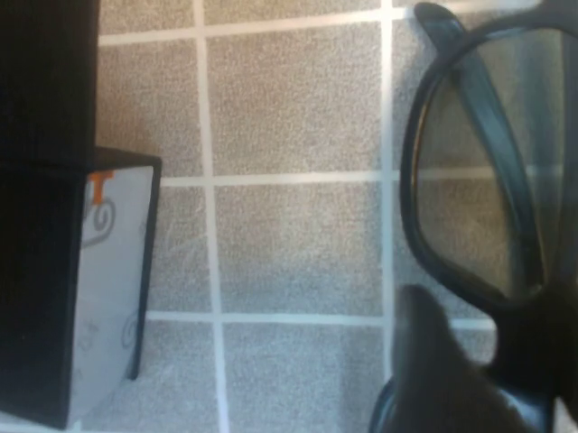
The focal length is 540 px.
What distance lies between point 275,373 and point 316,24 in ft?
0.32

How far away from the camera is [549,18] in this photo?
13.3 centimetres

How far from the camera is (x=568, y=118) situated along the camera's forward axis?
0.448ft

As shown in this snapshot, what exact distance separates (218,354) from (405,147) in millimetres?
81

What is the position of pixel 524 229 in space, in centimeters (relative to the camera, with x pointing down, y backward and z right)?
(0.2, -14.2, 6.3)

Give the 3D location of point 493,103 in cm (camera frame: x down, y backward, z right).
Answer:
(-3.0, -13.9, 5.4)

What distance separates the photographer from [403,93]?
14.3 centimetres

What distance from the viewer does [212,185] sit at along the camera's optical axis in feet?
0.51

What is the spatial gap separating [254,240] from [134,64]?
0.200ft

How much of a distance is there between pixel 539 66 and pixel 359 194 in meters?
0.05

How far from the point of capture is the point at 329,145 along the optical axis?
0.15 meters

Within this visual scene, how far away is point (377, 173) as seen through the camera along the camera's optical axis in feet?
0.48

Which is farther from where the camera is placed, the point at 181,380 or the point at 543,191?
the point at 181,380

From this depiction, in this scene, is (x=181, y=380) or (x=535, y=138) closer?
(x=535, y=138)

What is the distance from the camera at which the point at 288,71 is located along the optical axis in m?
0.15

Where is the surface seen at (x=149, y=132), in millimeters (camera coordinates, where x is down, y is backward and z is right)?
(-26, -158, -38)

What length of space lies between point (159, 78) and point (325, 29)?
49 mm

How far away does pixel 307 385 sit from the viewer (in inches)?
6.25

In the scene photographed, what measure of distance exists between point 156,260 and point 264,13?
7.7 centimetres

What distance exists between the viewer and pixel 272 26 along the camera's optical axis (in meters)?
0.15
